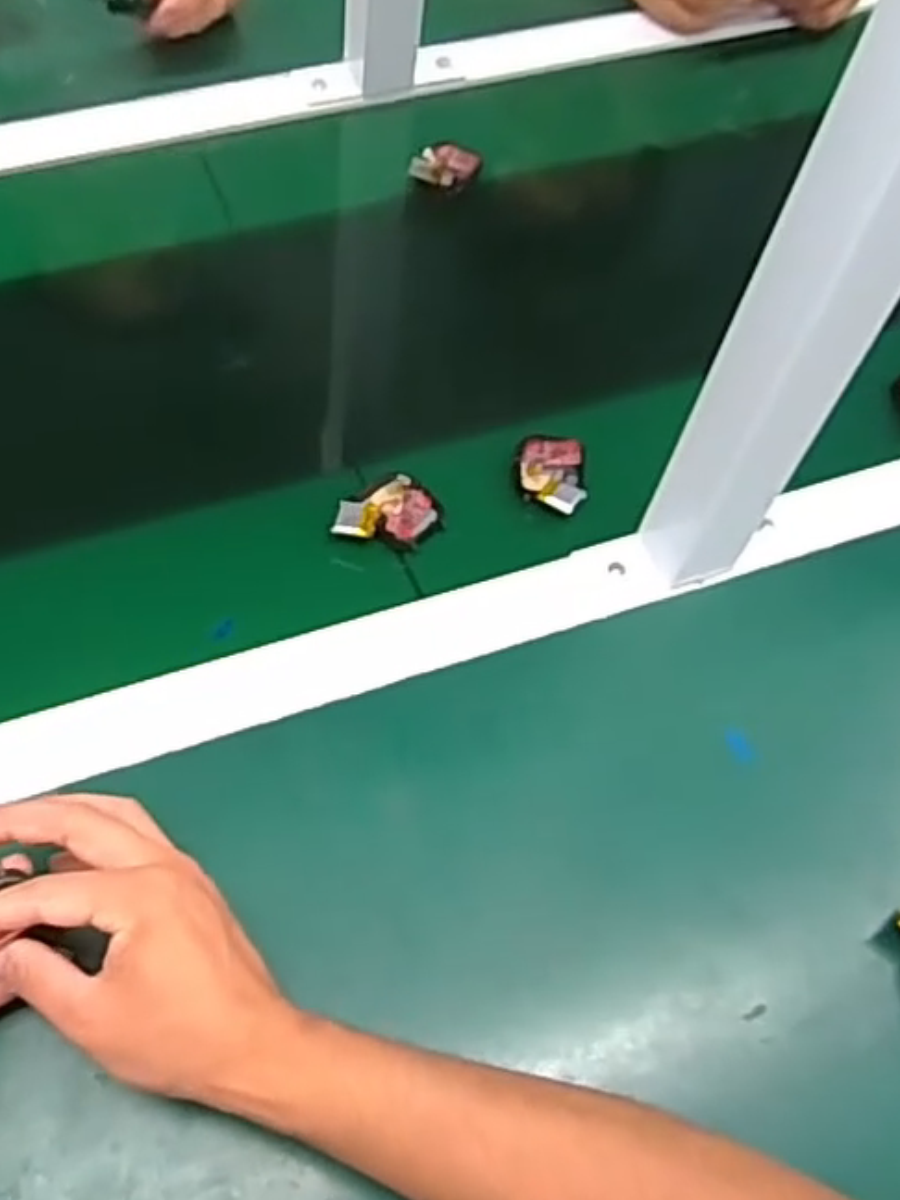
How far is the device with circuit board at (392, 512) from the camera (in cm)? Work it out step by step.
Edges: (332, 521), (441, 521)
Physical size ≈ 5.8 cm
Size in the image = 441 - 332 = 109 px
Focal length ≈ 1080 px
Depth = focal length · physical size / size in the image = 1080 · 5.8 / 109 = 57.5 cm
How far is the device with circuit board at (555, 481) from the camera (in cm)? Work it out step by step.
Edges: (553, 436), (553, 513)
Physical size ≈ 4.3 cm
Size in the image = 513 - 436 = 77 px
Depth = focal length · physical size / size in the image = 1080 · 4.3 / 77 = 60.3 cm
